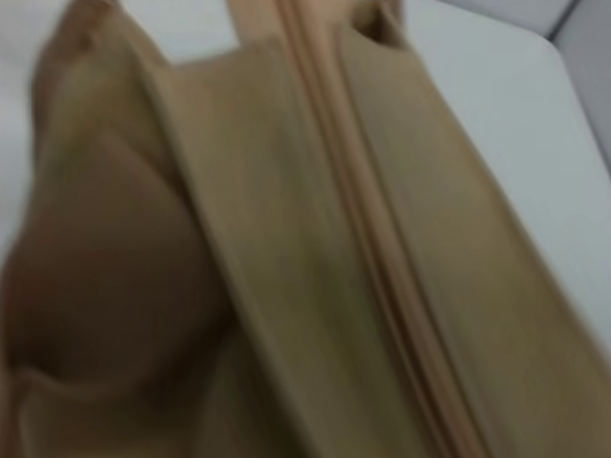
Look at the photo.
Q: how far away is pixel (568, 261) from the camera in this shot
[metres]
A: 0.587
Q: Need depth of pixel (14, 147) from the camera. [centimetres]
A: 47.2
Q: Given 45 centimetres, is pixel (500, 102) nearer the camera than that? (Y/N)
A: N
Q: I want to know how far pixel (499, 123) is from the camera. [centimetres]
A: 66.6
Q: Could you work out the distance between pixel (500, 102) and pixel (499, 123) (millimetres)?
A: 29
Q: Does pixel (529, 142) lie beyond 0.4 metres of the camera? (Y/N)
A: Y
